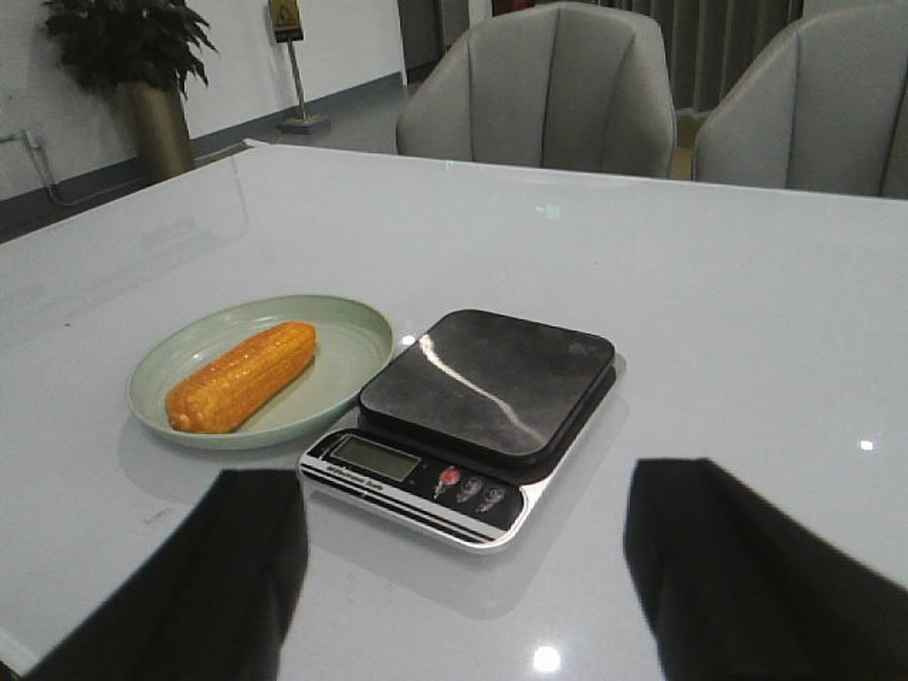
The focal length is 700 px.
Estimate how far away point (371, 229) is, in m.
0.821
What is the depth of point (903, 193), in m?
0.982
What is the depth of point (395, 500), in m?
0.386
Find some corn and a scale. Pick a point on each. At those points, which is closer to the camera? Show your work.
Corn: at (216, 397), depth ≈ 46.5 cm
Scale: at (451, 446), depth ≈ 41.2 cm
Compare the depths: 41.2 < 46.5
Closer to the camera: scale
